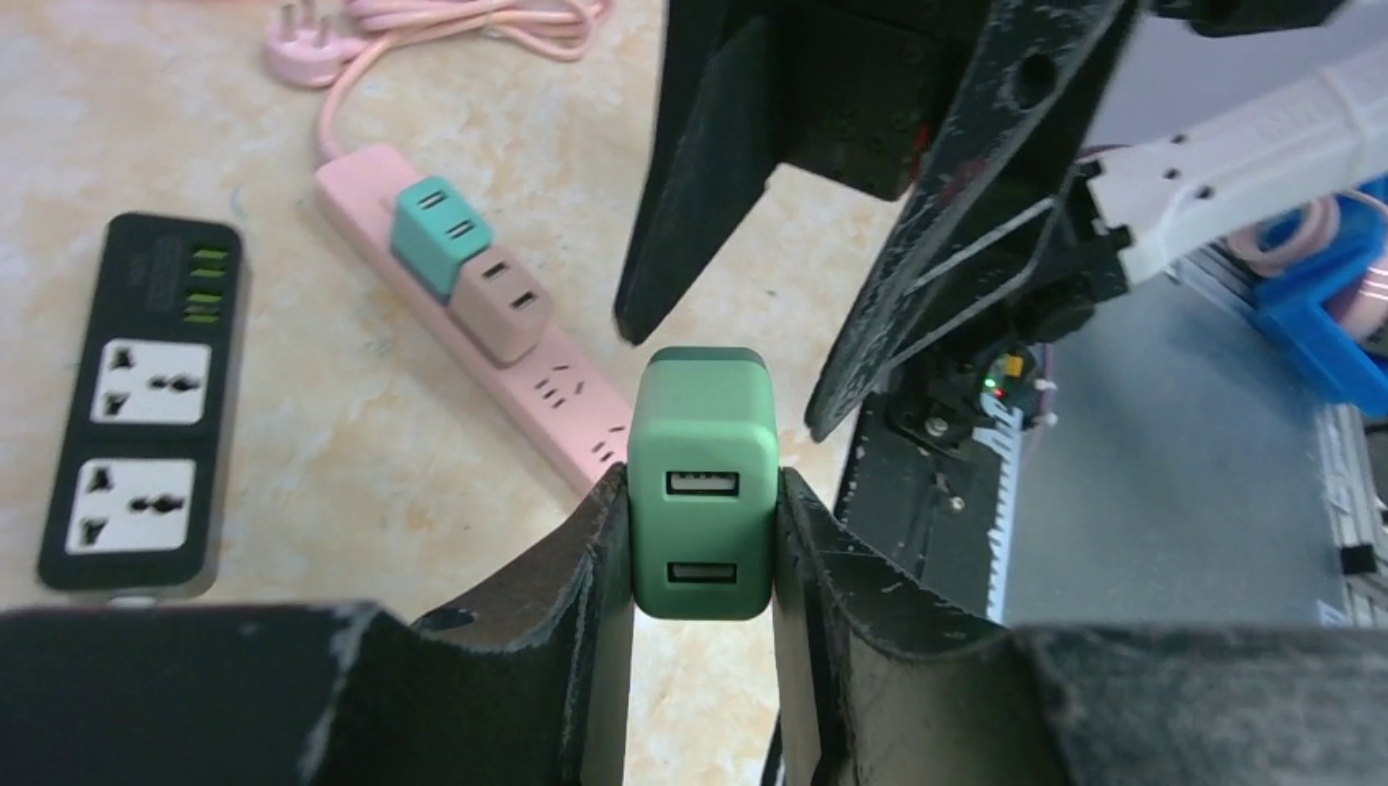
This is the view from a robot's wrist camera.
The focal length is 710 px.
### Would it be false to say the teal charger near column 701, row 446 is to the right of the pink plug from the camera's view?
No.

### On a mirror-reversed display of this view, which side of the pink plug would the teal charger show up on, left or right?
Left.

